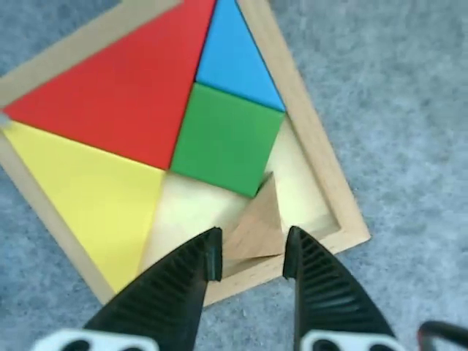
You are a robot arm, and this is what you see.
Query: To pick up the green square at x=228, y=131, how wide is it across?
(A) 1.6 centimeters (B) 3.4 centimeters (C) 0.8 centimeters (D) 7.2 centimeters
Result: B
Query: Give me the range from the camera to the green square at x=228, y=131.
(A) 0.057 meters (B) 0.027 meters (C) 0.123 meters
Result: C
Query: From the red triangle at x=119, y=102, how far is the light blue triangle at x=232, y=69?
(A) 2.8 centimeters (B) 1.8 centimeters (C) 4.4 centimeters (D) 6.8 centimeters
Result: C
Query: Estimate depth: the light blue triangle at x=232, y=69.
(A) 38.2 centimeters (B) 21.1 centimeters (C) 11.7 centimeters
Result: C
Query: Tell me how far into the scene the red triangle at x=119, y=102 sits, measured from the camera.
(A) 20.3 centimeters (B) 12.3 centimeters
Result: B
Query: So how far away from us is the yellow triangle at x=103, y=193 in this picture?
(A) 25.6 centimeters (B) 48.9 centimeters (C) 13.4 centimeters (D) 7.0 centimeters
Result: C
